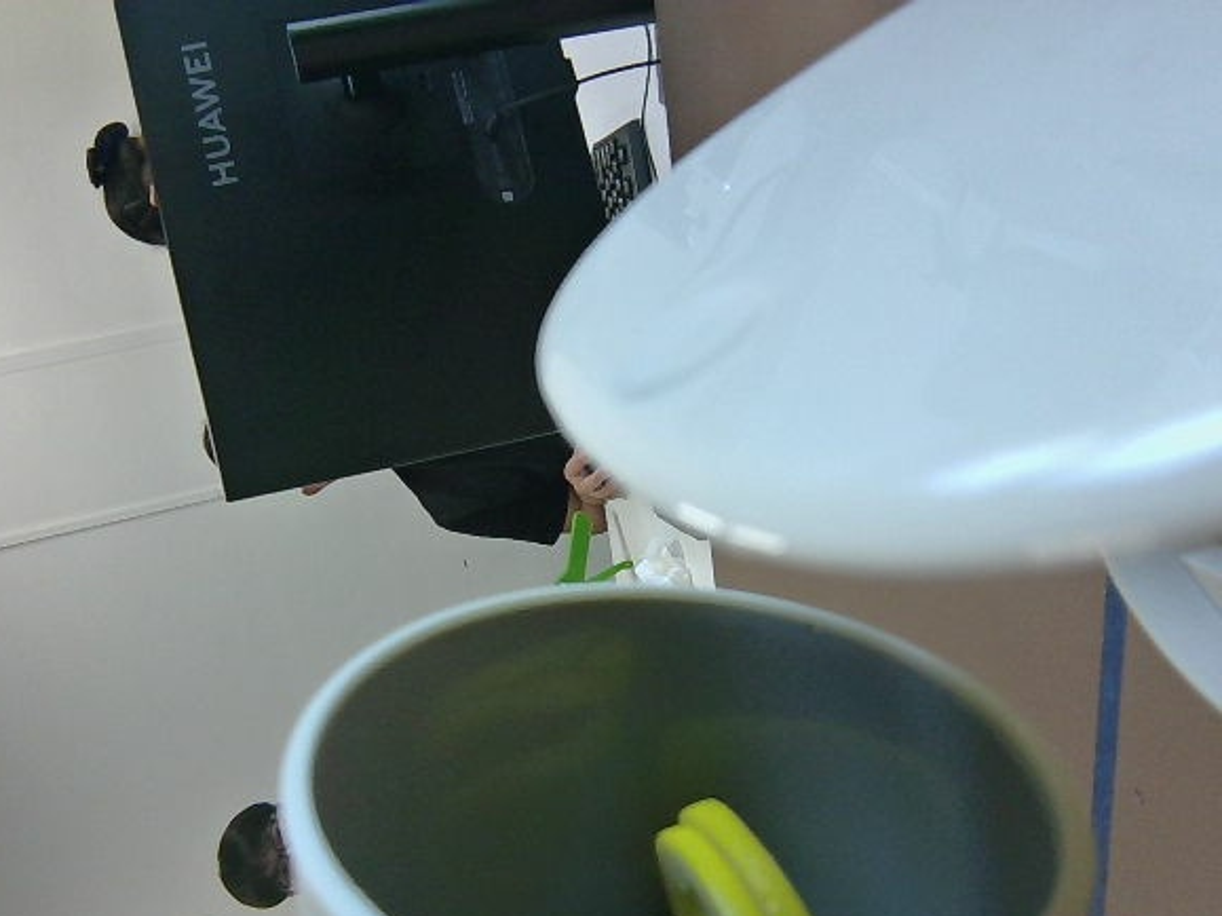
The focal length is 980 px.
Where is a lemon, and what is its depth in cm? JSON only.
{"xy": [708, 895], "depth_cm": 11.7}
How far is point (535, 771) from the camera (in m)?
0.139
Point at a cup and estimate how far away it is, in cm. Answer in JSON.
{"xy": [488, 771], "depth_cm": 13.6}
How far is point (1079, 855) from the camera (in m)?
0.116
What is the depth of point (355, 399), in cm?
69.2
